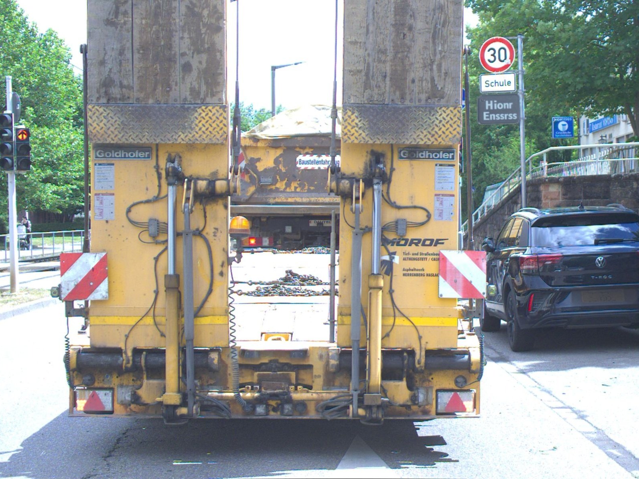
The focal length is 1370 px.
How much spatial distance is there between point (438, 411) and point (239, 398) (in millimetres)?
1223

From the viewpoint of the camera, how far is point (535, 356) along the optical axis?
14709 millimetres

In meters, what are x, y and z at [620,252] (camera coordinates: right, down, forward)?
(3.15, 0.13, 14.30)

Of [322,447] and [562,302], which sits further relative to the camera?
[562,302]

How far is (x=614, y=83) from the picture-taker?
79.7ft

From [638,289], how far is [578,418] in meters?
4.37

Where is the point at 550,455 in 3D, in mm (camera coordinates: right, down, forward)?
(1450, 1348, 8582)

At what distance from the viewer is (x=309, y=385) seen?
8.57 m

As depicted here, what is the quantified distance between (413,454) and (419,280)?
1.08 metres

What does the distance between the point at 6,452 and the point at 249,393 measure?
1.61 m

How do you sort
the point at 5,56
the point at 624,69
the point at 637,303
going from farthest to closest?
the point at 5,56
the point at 624,69
the point at 637,303

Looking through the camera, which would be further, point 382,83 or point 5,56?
point 5,56

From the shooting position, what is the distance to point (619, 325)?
14431 millimetres

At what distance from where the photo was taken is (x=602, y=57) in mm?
24447

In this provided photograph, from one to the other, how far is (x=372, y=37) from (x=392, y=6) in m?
0.21

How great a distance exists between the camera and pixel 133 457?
860 cm

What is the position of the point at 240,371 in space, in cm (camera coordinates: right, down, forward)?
(-48, 79, 826)

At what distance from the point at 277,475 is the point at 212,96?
2.26m

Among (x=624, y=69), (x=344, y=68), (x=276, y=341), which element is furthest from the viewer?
(x=624, y=69)

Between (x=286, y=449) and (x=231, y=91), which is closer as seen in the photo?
(x=231, y=91)

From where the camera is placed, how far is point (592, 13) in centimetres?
2494

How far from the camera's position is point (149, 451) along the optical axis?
8635 millimetres

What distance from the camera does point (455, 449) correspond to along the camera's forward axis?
8761mm
